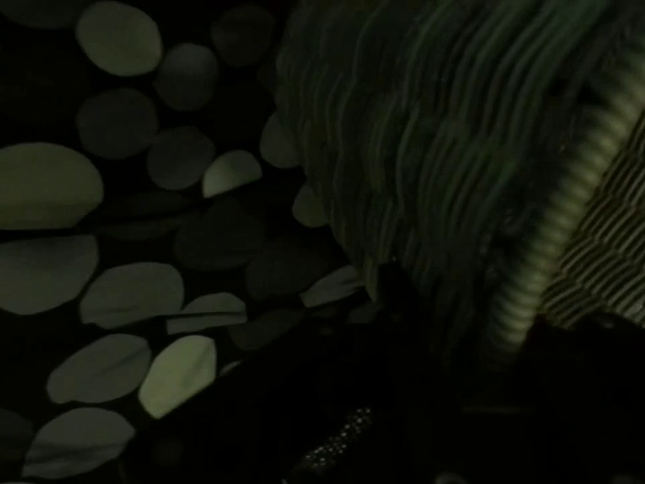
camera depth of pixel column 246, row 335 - 0.51 m
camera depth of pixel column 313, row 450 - 0.11 m
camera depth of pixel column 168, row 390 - 0.49 m
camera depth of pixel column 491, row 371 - 0.11 m
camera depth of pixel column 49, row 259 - 0.37 m
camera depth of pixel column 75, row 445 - 0.46 m
